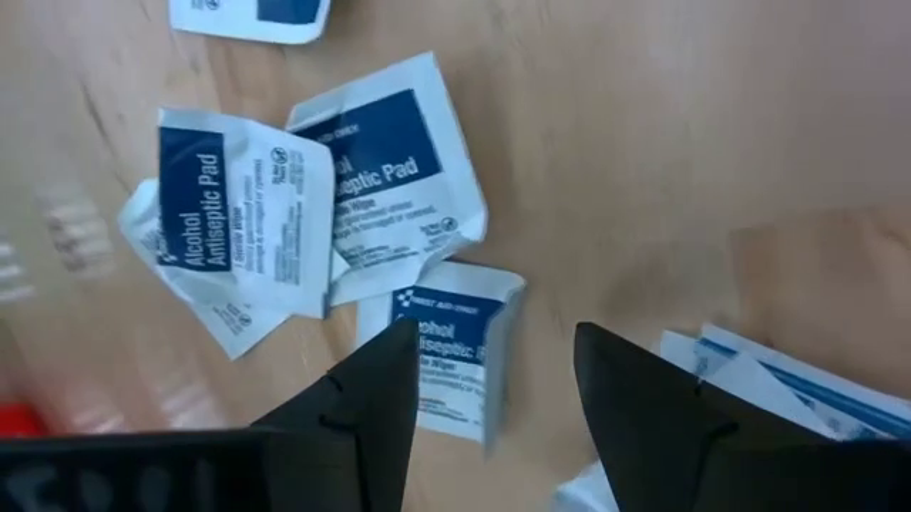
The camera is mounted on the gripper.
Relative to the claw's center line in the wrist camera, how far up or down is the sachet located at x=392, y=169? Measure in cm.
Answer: 3.9 centimetres up
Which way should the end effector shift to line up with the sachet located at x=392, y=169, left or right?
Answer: left
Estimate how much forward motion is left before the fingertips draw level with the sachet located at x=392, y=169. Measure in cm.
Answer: 0.9 centimetres
